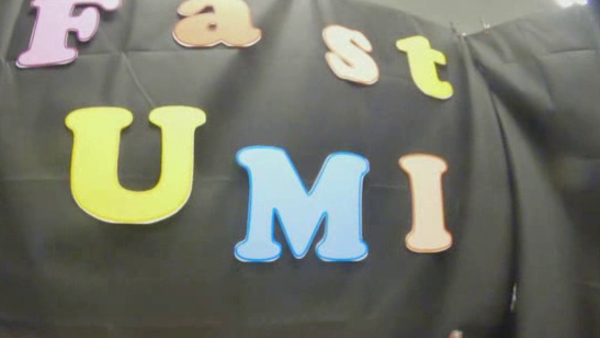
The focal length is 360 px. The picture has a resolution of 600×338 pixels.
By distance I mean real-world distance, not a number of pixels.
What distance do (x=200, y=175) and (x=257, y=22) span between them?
1.888ft

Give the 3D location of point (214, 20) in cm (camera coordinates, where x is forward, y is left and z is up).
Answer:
(96.3, 20.5, 51.8)

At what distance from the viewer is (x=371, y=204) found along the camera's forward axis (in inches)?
39.99

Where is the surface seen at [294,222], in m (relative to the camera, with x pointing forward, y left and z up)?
(0.917, 0.013, -0.156)

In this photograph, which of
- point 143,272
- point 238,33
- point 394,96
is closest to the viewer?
point 143,272

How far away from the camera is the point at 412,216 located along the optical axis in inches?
42.05

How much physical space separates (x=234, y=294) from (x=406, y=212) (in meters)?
0.59

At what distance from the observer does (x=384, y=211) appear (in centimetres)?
103.0

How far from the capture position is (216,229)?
0.84m

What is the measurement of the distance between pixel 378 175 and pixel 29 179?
3.189ft

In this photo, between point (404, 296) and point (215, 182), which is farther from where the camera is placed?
point (404, 296)

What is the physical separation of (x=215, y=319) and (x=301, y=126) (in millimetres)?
630

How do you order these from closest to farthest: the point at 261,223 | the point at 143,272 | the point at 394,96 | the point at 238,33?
1. the point at 143,272
2. the point at 261,223
3. the point at 238,33
4. the point at 394,96

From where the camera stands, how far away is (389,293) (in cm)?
99.6

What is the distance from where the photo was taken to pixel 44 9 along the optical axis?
30.98 inches

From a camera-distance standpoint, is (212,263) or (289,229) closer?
(212,263)

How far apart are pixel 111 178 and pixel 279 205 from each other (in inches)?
17.09

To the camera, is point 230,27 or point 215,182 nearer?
point 215,182

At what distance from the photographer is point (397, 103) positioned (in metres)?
1.13

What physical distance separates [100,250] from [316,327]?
2.089 ft

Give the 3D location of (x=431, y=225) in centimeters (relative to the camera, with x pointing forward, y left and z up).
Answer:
(109.4, -44.7, -17.6)

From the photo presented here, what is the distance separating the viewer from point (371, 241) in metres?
1.00

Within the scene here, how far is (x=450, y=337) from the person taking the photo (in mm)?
771
